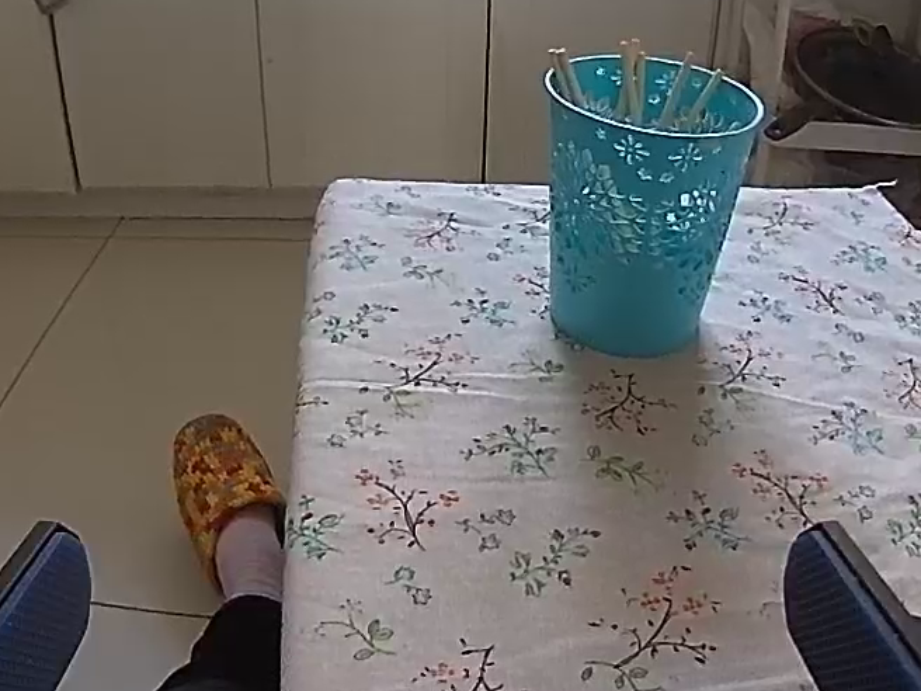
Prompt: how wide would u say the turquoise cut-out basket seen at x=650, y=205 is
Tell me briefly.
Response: About 11.0 centimetres.

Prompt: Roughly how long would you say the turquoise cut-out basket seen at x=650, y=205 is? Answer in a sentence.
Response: I make the turquoise cut-out basket seen at x=650, y=205 about 19.8 centimetres.

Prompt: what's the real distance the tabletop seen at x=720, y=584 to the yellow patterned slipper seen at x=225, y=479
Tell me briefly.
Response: Just about 57.5 centimetres.

